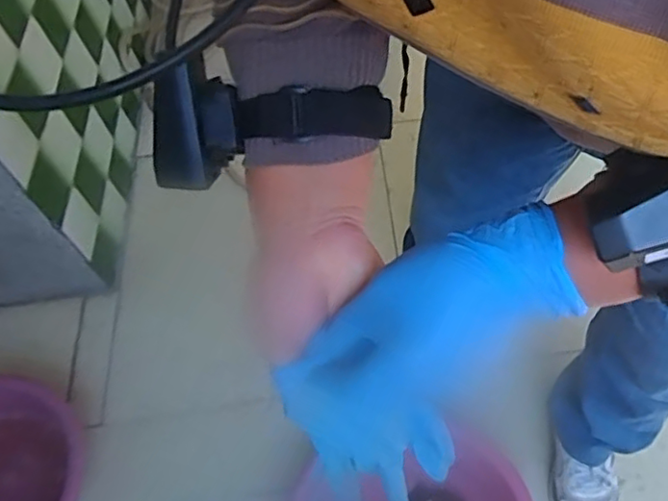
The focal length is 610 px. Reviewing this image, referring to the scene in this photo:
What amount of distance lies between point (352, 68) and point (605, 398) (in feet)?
2.00

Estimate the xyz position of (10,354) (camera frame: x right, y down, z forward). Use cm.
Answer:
(-59.8, 19.4, 123.3)

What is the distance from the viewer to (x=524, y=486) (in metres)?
0.91

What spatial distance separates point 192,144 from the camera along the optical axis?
32.2 cm

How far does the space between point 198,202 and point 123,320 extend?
30.1cm

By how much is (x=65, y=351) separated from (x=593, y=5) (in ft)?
4.09

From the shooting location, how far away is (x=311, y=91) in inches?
12.02

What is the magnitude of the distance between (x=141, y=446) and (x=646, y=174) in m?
1.06

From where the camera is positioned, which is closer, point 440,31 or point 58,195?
point 440,31

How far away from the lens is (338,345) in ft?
1.04

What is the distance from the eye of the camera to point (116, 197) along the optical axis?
54.31 inches

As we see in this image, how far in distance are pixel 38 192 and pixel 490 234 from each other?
0.96 metres

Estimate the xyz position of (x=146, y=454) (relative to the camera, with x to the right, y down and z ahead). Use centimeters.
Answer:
(-31.5, 35.2, 110.5)

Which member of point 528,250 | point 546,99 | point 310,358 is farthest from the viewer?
point 310,358

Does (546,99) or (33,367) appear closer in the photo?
(546,99)

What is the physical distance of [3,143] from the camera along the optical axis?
3.235 ft

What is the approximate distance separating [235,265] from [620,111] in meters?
1.19

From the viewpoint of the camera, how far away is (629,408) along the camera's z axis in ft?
2.28

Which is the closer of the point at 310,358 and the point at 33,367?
the point at 310,358

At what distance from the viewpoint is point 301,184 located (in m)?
0.33

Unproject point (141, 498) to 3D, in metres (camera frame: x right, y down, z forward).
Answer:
(-0.308, 0.408, 1.055)

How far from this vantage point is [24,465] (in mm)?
1098

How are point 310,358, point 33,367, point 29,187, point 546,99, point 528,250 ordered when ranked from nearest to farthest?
point 546,99 → point 528,250 → point 310,358 → point 29,187 → point 33,367
